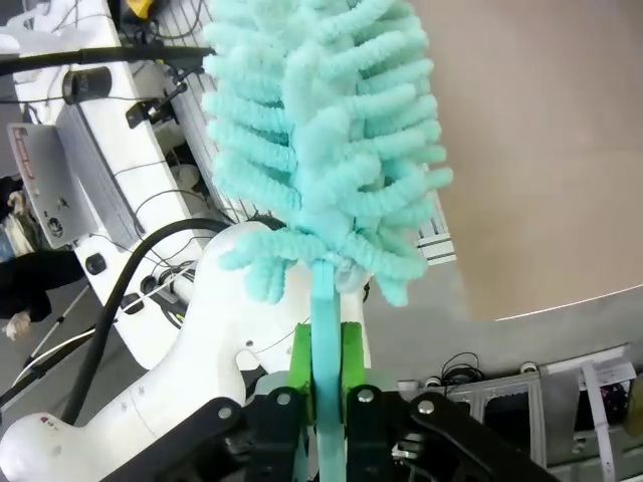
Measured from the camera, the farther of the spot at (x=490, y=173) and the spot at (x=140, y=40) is the spot at (x=140, y=40).
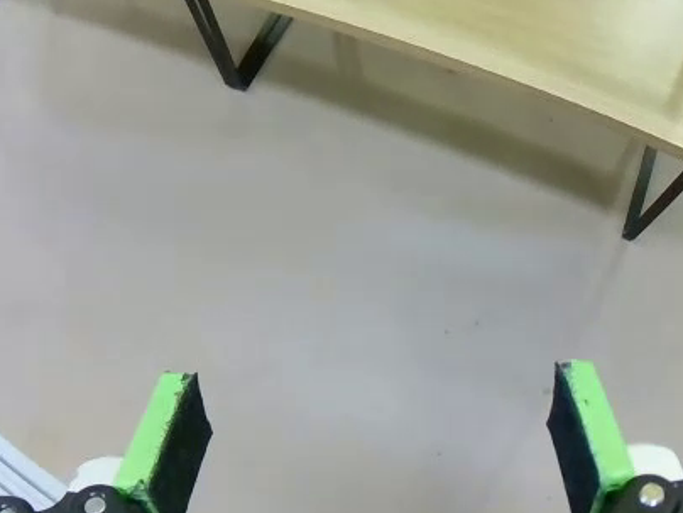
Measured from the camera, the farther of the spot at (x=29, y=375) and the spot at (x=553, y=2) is the spot at (x=29, y=375).
